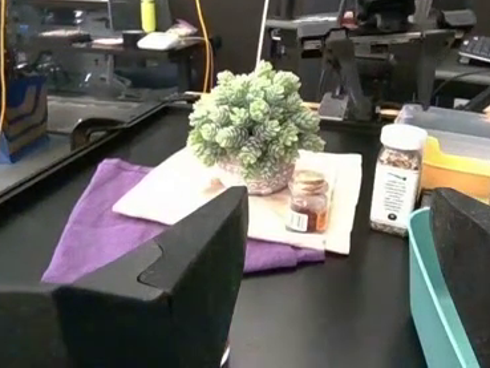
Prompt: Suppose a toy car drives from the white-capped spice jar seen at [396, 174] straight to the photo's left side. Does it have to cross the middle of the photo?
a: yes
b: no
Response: a: yes

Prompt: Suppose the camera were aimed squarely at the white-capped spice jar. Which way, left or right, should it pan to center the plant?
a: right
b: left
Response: b: left

